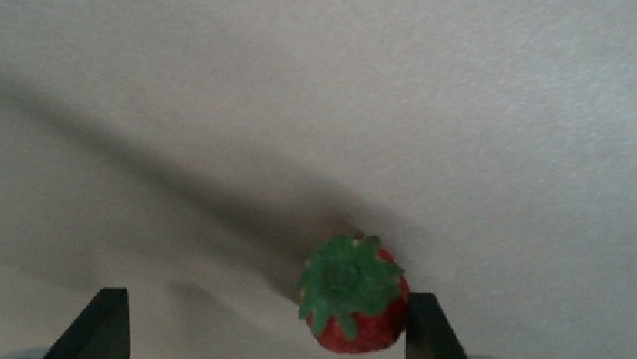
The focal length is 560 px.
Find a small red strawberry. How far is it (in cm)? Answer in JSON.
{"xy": [353, 295], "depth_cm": 14.5}
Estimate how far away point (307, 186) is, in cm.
16.3
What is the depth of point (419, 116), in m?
0.158
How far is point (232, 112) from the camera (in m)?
0.159
